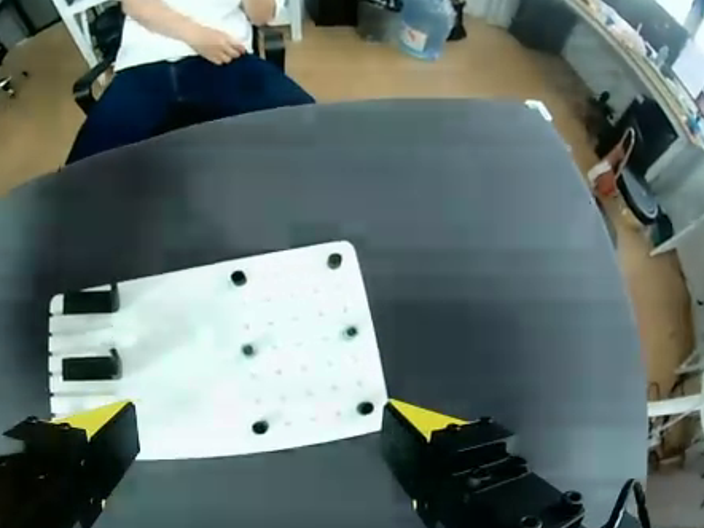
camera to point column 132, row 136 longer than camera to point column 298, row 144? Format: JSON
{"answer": true}

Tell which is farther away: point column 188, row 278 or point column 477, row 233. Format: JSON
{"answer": "point column 477, row 233"}

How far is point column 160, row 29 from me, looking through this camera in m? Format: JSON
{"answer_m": 0.610}

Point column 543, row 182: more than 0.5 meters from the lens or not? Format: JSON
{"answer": false}

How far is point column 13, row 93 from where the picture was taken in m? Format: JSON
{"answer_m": 1.303}

